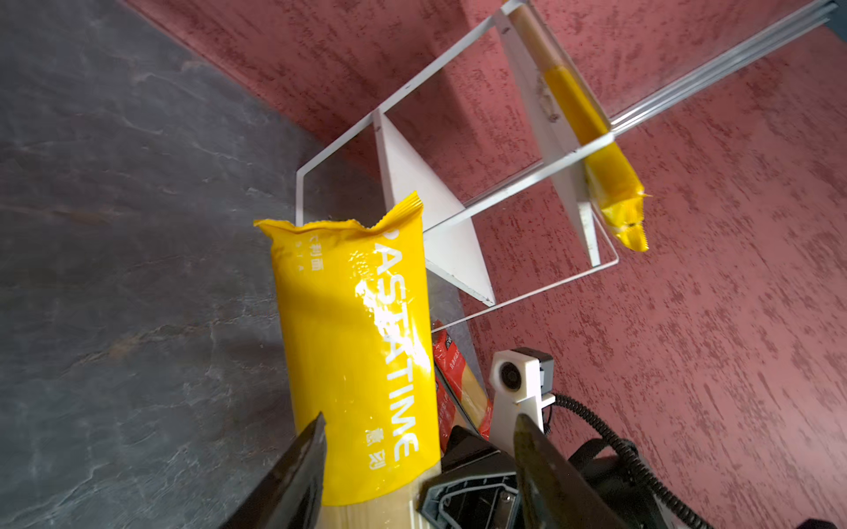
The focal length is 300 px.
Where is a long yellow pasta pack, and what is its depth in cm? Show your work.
Position in the image: (348, 270)
Opposite edges: (340, 222), (387, 493)
Size in pixels = √((387 - 340)² + (493 - 222)²) = 275 px
Actual size ≈ 13.7 cm
Depth = focal length × actual size / size in pixels = 300 × 13.7 / 275 = 14.9 cm
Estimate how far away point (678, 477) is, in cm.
61.1
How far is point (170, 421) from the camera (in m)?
0.23
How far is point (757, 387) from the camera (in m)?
0.58
